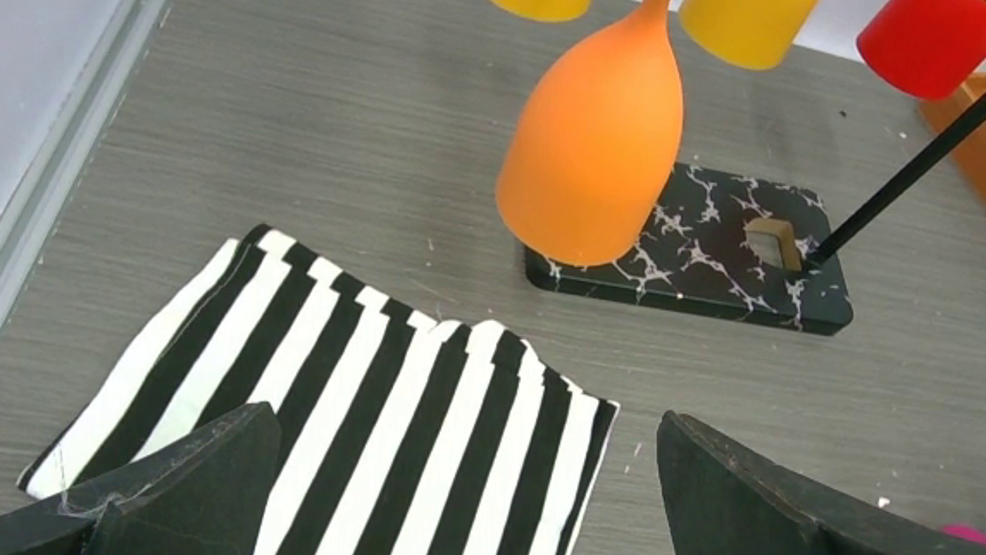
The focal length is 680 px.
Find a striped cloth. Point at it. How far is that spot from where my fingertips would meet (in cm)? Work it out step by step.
Where the fingertips would meet: pixel (465, 421), depth ≈ 14.9 cm
Striped cloth: pixel (443, 454), depth ≈ 40.9 cm
Forward = object depth - fingertip depth = 40.9 - 14.9 = 26.0 cm
Right of the fingertips ≈ -1.7 cm
Down from the fingertips ≈ 4.9 cm
Straight-line distance = √(forward² + right² + down²) = √(26.0² + (-1.7)² + 4.9²) = 26.5 cm
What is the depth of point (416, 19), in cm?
60.6
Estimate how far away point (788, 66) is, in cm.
69.9
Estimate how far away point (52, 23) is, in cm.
47.3
